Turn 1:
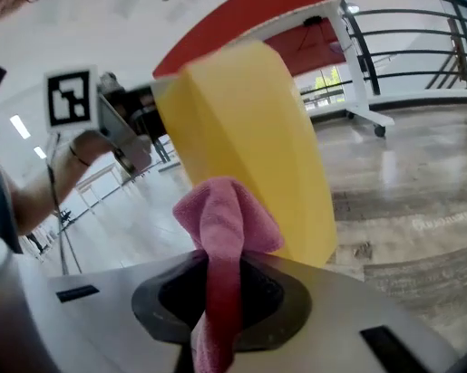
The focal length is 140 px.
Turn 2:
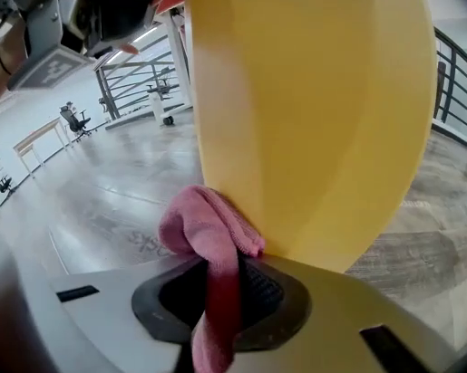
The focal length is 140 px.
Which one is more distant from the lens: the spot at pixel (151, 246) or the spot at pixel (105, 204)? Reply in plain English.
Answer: Looking at the spot at pixel (151, 246) and the spot at pixel (105, 204), the one further back is the spot at pixel (105, 204).
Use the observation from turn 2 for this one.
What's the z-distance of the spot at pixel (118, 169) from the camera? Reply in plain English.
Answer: The z-distance from the camera to the spot at pixel (118, 169) is 38.5 cm.
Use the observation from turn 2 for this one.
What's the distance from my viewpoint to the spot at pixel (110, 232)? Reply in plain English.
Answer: From the look of it, the spot at pixel (110, 232) is 19.4 cm from the camera.
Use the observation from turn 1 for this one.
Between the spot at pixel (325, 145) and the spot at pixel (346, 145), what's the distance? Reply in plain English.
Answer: In the real scene, the spot at pixel (325, 145) and the spot at pixel (346, 145) are separated by 9.0 cm, point to point.
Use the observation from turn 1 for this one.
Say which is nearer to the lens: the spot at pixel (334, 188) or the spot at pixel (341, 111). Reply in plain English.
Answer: Of the spot at pixel (334, 188) and the spot at pixel (341, 111), the camera is closer to the spot at pixel (334, 188).
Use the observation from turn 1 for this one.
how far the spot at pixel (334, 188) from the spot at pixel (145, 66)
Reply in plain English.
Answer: The actual distance between the spot at pixel (334, 188) and the spot at pixel (145, 66) is close to 367.0 cm.
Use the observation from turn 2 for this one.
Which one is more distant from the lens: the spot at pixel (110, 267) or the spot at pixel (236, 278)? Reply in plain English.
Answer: Between the spot at pixel (110, 267) and the spot at pixel (236, 278), the more distant from the lens is the spot at pixel (110, 267).
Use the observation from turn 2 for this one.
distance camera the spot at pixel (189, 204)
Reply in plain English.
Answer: The range from the camera to the spot at pixel (189, 204) is 9.6 cm.
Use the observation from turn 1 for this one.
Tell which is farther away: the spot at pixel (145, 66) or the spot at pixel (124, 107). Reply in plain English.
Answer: Measured from the camera, the farther of the spot at pixel (145, 66) and the spot at pixel (124, 107) is the spot at pixel (145, 66).
